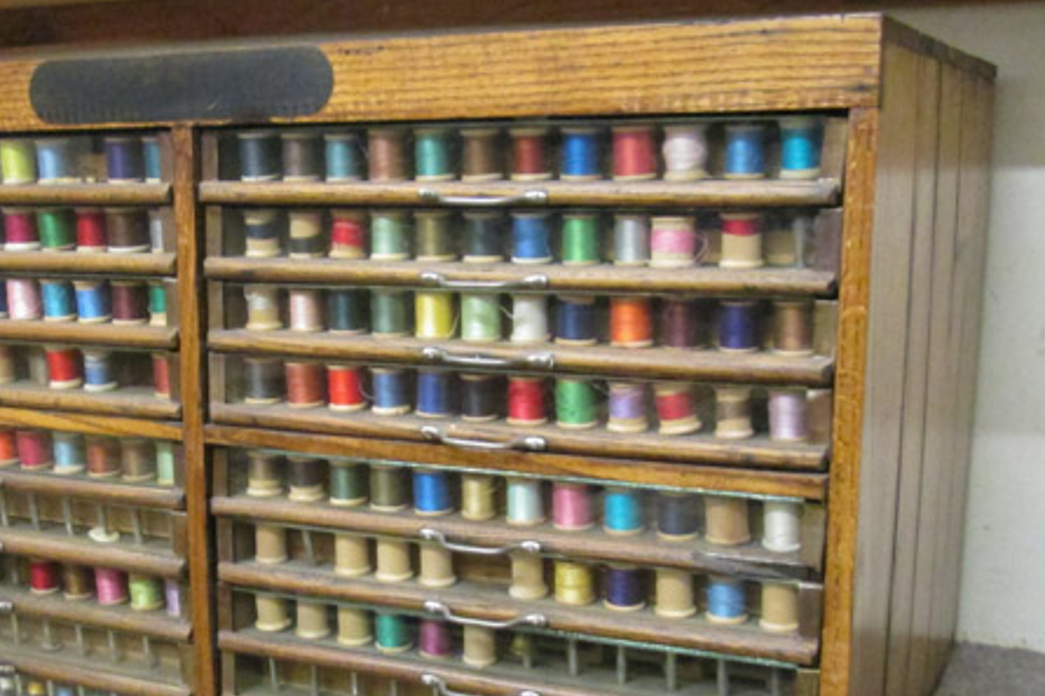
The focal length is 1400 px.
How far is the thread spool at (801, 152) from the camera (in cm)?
87.7
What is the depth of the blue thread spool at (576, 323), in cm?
97.1
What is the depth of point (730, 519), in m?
0.95
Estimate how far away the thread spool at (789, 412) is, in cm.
91.7
